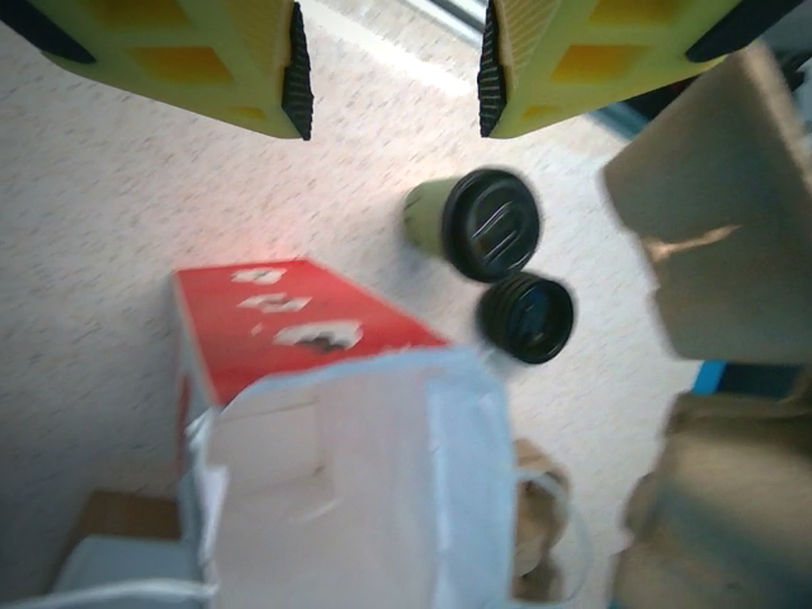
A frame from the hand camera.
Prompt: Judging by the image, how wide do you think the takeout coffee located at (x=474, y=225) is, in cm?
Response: 10.1cm

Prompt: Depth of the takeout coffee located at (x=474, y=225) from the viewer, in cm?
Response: 35.3cm

